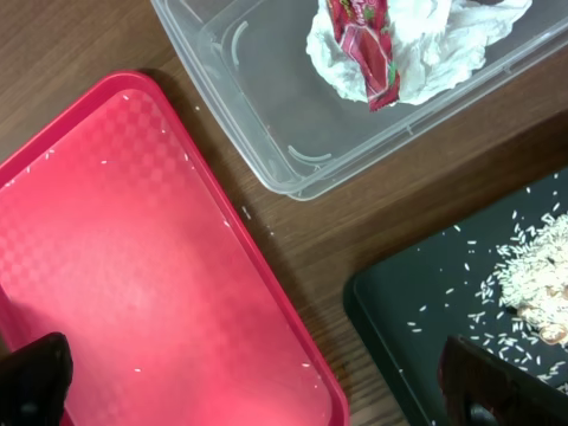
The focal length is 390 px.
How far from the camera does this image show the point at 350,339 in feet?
1.151

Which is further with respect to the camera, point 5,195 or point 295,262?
point 5,195

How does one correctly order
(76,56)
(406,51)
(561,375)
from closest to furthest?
(406,51), (561,375), (76,56)

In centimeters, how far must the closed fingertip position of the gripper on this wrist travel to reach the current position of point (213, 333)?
29.3

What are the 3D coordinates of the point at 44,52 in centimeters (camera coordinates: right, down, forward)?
(-25.9, -17.4, 39.3)

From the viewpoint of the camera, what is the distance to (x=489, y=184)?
1.079ft

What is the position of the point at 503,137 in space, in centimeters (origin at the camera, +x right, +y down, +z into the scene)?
(17.9, -6.1, 32.6)

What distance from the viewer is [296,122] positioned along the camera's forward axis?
35.0cm

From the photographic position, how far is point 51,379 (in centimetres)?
8.2

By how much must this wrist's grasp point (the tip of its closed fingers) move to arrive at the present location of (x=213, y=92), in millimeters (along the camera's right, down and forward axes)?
(-42, -118, 169)

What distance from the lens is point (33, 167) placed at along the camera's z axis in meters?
0.396

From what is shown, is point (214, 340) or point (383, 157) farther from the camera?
point (214, 340)

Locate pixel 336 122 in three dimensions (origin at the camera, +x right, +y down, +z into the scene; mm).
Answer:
(46, -80, 344)

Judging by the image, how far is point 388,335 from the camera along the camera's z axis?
34.5 cm

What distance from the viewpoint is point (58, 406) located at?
87 millimetres

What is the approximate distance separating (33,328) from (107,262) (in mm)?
123

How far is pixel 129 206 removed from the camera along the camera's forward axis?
1.244 ft

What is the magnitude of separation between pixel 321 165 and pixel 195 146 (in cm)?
12.2

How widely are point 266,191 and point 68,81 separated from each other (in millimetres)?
246

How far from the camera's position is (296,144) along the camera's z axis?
1.149 feet

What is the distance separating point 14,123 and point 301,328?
1.239 ft

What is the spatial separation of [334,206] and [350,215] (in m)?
0.017

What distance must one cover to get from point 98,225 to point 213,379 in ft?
0.639

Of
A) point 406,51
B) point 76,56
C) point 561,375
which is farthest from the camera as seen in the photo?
point 76,56

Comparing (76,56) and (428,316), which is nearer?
(428,316)

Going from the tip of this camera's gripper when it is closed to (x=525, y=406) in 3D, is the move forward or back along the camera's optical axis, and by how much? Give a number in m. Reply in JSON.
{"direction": "back", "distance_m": 0.025}

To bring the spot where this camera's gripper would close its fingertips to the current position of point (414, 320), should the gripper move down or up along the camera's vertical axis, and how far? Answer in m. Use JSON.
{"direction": "down", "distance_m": 0.058}
